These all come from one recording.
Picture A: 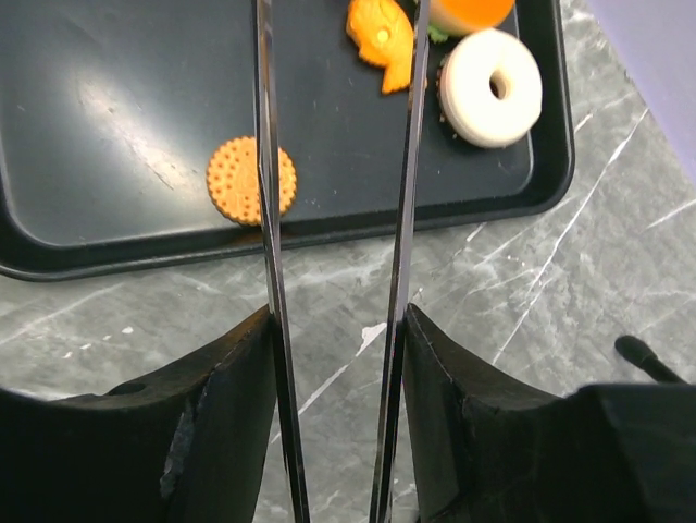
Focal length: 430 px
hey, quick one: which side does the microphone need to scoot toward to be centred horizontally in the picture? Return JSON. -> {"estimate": "left"}
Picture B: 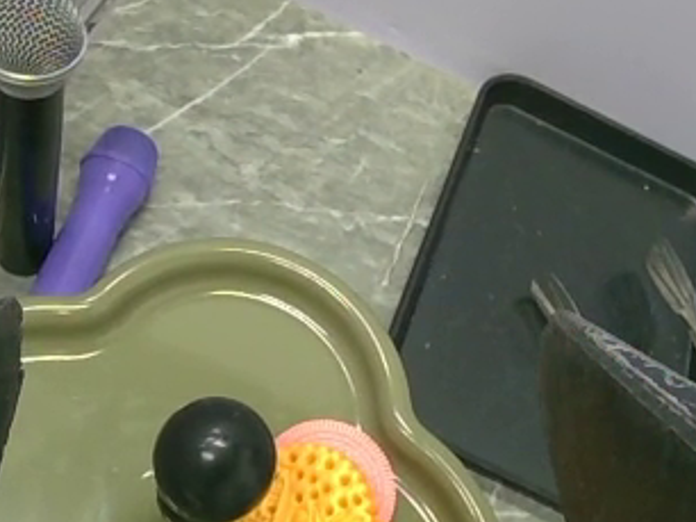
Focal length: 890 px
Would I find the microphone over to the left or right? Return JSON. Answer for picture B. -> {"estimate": "left"}
